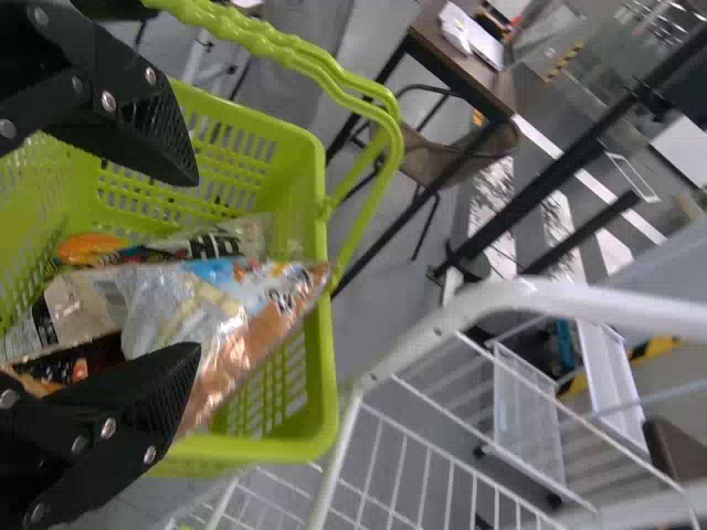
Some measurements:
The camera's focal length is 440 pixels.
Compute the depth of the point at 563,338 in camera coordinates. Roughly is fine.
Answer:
226 cm
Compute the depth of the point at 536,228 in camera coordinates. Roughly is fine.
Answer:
330 cm
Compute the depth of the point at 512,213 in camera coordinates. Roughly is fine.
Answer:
203 cm
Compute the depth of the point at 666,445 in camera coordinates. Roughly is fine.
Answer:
95 cm
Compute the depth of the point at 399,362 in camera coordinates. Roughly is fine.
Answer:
32 cm
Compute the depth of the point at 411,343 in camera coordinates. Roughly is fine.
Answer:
31 cm
